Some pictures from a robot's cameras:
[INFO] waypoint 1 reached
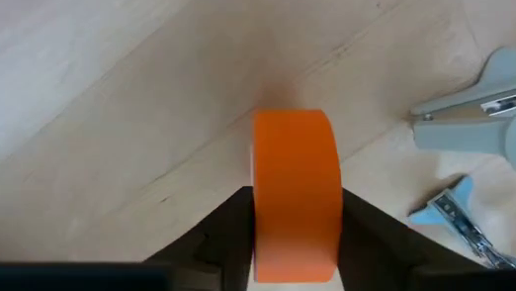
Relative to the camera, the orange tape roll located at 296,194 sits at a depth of 8.8 cm.
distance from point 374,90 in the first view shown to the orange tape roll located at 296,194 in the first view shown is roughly 7.1 cm
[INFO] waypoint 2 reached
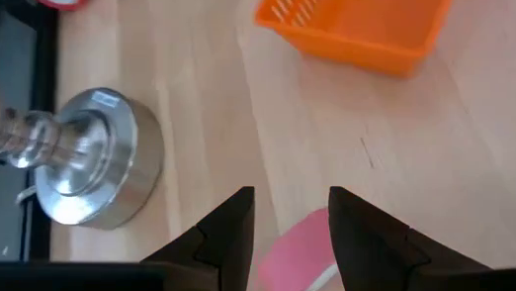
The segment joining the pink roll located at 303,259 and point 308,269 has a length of 0.5 cm.
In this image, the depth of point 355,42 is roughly 18.7 cm.
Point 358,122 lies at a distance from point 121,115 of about 19.7 cm.
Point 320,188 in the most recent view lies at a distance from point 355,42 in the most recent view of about 9.9 cm.
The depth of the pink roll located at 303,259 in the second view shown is 16.0 cm.
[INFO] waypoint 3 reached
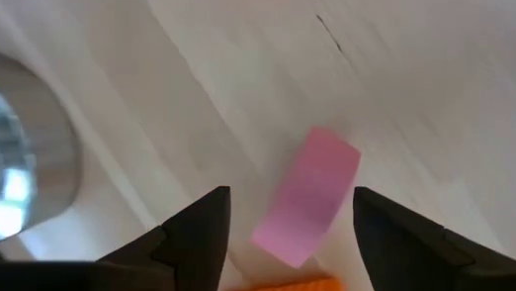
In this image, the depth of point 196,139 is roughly 19.3 cm.
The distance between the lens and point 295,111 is 17.3 cm.
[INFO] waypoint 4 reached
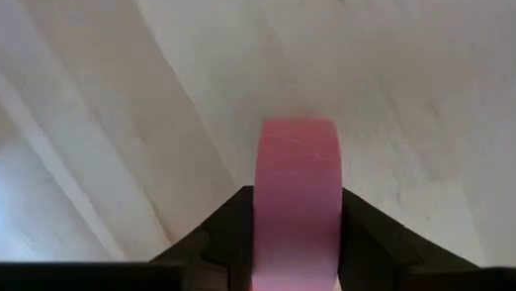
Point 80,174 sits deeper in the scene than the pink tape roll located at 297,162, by 8.2 cm.
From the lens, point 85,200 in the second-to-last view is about 22.8 cm away.
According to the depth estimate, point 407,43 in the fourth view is 11.9 cm from the camera.
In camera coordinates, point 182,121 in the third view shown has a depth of 19.2 cm.
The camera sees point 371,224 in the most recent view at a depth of 7.6 cm.
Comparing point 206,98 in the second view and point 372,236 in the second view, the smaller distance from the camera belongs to point 372,236 in the second view.
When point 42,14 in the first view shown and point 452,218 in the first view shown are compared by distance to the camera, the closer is point 42,14 in the first view shown.
